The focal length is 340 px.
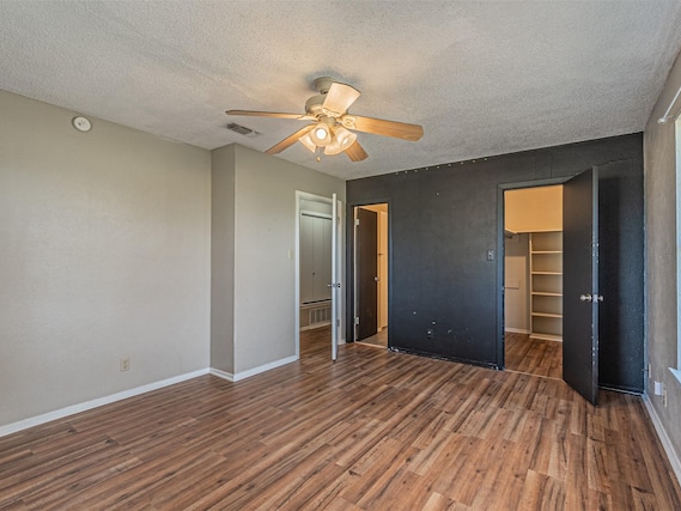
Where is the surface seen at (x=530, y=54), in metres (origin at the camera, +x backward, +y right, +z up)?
(-1.97, 1.12, 1.18)

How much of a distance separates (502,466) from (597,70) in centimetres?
256

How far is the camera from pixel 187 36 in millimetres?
1903

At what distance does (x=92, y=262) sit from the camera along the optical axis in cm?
302

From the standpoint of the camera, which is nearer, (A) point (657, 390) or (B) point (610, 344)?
(A) point (657, 390)

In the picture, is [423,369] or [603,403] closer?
[603,403]

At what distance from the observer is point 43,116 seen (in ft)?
9.05

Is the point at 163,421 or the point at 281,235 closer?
the point at 163,421

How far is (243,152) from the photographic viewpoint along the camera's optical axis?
372cm

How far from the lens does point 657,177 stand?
2.53m

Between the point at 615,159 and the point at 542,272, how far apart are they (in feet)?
7.56

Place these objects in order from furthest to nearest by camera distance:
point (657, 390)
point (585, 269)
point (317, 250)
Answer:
point (317, 250)
point (585, 269)
point (657, 390)

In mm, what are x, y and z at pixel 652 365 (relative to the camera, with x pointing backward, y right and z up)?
(-2680, 2542, -895)

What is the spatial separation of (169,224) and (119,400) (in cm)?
168

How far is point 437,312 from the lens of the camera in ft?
14.3

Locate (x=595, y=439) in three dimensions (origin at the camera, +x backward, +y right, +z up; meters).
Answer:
(-2.32, 1.78, -1.29)

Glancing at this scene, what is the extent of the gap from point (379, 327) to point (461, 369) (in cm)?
223

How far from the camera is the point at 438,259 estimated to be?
172 inches

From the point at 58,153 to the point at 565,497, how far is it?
165 inches

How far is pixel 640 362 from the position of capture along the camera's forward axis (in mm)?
3072

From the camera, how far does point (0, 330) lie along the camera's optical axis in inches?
101

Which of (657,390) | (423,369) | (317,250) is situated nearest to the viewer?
(657,390)

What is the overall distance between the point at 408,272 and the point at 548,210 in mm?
2432
